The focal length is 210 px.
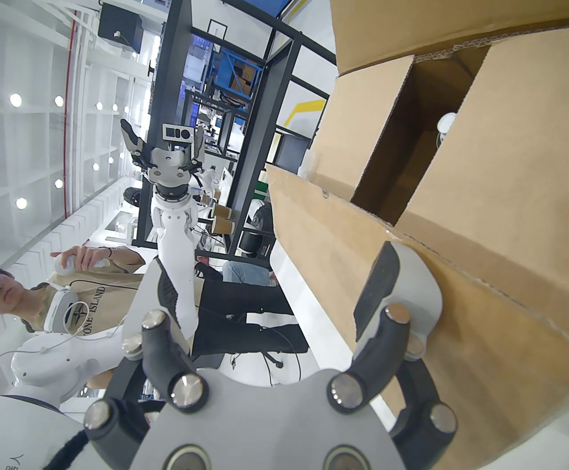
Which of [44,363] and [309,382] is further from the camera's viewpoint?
[44,363]

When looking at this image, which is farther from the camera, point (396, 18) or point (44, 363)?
point (44, 363)

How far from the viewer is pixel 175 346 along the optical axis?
74 millimetres

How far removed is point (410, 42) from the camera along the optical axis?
0.531 ft

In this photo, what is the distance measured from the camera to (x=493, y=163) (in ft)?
0.360

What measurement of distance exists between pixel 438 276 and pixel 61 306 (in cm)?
97.3

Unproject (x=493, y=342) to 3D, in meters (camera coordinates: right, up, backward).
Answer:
(0.076, -0.037, -0.068)

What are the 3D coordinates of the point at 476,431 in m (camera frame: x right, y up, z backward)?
(0.080, -0.077, -0.075)

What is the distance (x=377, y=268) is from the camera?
93mm

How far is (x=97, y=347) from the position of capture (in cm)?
45.0

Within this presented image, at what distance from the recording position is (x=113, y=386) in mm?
68

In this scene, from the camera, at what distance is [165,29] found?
49.4 centimetres

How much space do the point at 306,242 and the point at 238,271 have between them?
1286mm

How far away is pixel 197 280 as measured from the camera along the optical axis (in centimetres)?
90.9

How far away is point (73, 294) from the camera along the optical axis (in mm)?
698

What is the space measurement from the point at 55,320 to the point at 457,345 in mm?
973

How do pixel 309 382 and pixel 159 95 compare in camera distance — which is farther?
pixel 159 95

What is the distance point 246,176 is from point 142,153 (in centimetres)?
46.6

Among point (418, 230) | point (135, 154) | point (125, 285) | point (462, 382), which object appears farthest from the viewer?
point (125, 285)

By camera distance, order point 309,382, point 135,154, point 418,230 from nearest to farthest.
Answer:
point 309,382, point 418,230, point 135,154

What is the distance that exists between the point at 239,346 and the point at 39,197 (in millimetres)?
4830

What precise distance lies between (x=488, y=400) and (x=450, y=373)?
0.015 meters

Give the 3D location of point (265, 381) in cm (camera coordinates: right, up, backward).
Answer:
(-8.7, -116.7, -170.9)
